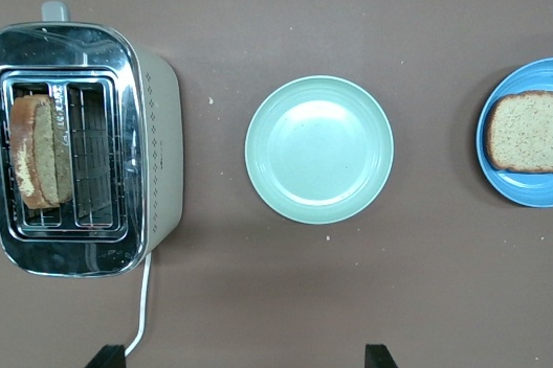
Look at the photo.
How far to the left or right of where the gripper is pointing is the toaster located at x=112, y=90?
left 140 mm
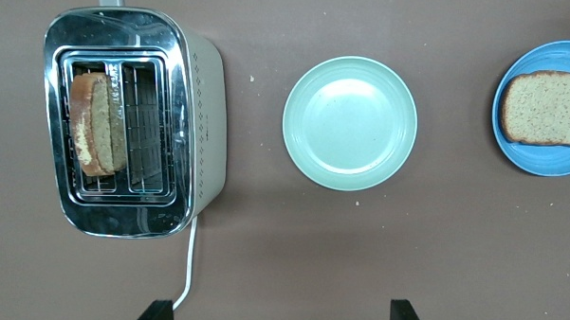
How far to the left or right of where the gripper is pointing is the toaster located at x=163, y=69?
left 138 mm
